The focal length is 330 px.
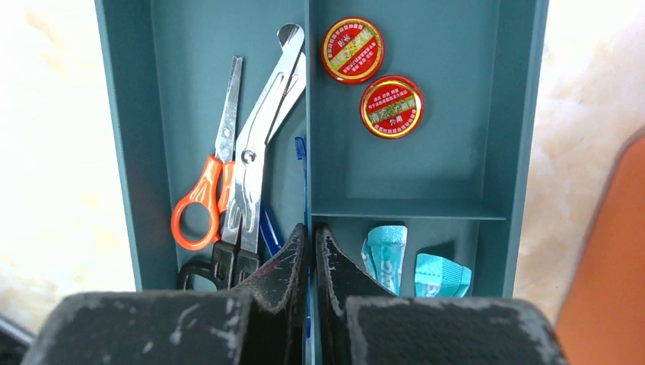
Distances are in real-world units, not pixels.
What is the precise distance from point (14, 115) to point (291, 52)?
0.22 meters

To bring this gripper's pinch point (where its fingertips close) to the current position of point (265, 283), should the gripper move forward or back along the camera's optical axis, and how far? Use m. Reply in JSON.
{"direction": "back", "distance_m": 0.069}

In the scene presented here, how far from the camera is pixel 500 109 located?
136mm

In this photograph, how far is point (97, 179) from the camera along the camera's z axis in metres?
0.23

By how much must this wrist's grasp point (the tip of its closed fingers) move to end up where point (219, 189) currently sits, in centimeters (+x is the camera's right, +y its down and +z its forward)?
(-4.4, -1.8, 0.2)

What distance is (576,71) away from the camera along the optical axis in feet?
0.52

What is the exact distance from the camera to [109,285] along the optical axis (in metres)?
0.26

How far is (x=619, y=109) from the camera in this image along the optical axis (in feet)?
0.52

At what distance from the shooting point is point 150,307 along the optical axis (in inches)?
1.27

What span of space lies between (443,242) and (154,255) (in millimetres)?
132

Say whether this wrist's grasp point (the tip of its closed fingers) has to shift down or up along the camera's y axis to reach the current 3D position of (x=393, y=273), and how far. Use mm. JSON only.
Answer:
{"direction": "down", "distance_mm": 21}

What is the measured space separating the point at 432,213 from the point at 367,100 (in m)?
0.05

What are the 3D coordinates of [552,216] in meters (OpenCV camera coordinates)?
(0.128, 0.018, 0.181)

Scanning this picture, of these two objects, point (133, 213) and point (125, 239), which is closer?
point (133, 213)

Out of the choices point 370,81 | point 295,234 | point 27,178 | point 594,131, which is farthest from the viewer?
point 27,178

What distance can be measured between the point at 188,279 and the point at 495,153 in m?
0.15

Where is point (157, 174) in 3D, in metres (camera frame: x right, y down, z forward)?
(-0.075, -0.005, 0.147)

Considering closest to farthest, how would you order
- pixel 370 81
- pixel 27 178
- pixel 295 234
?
1. pixel 295 234
2. pixel 370 81
3. pixel 27 178

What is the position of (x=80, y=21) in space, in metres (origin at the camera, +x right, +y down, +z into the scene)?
(-0.146, -0.098, 0.195)

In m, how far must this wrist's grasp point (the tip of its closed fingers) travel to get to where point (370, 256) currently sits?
0.03

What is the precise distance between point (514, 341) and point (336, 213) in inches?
4.25

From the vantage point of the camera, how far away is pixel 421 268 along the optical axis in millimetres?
154

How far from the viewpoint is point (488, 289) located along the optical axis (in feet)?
0.47

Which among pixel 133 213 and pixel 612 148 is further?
pixel 612 148

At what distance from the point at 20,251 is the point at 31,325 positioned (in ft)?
0.26

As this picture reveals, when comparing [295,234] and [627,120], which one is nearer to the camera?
[295,234]

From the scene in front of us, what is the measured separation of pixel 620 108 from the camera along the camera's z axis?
6.26 inches
